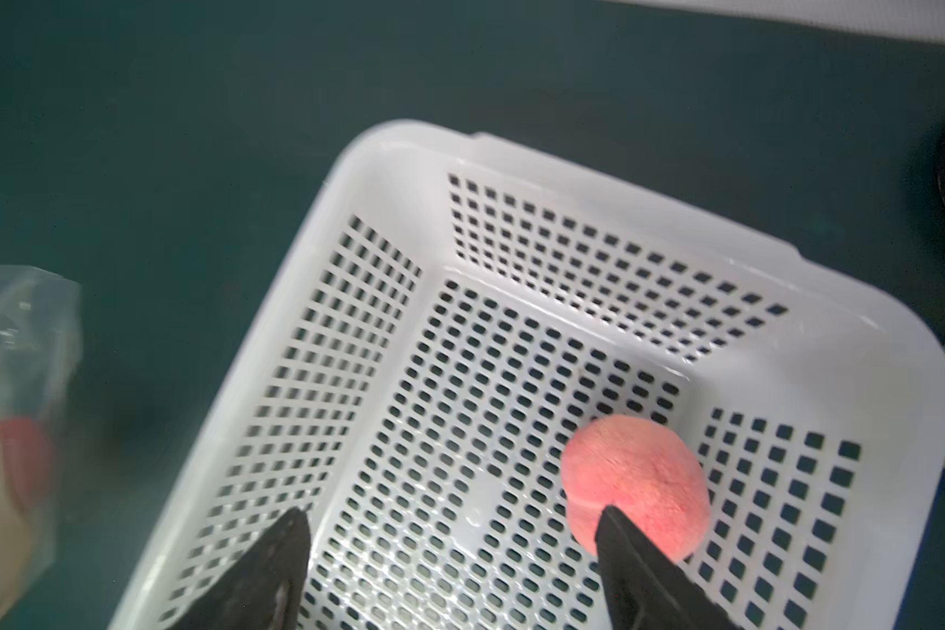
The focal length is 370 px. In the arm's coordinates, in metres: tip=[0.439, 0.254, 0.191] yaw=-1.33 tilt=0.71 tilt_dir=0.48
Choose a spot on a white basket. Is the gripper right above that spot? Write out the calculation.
White basket: at (497, 297)
Spot straight below the gripper: (491, 458)
Gap right in the image ≈ 0.007 m
Gap up in the image ≈ 0.105 m
Image right, in the arm's axes = (cos(yaw), sin(yaw)) = (cos(-1.33), sin(-1.33)) = (0.238, -0.971)
Image up, in the arm's axes = (-sin(yaw), cos(yaw)) = (0.971, 0.238)
Move = gap right × image right + gap up × image up = 0.007 × (0.238, -0.971) + 0.105 × (0.971, 0.238) = (0.104, 0.018) m
Target = tip + move = (0.439, 0.254) + (0.104, 0.018) = (0.543, 0.272) m
Distance to move = √(0.104² + 0.018²) = 0.106 m
Lined up (within 0.02 m)? 0.106 ≥ 0.02, so no
